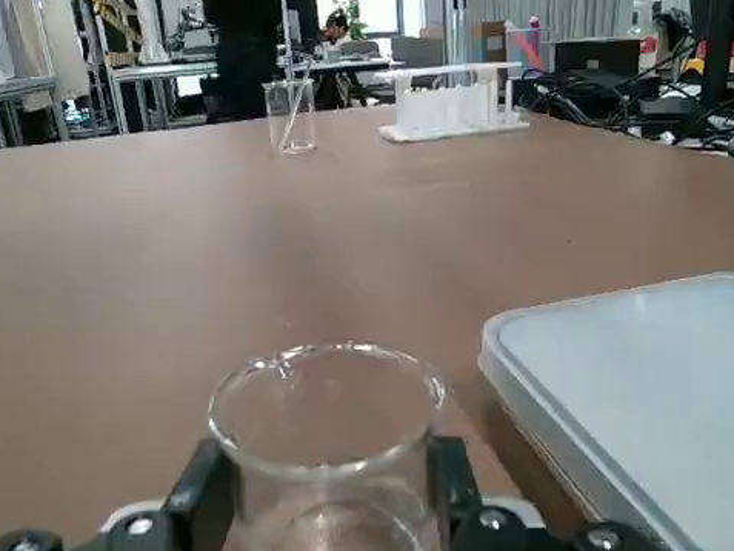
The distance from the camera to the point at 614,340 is 229mm.
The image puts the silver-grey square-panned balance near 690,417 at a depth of 185mm.
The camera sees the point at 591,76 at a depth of 1030mm.
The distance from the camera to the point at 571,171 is 639mm.
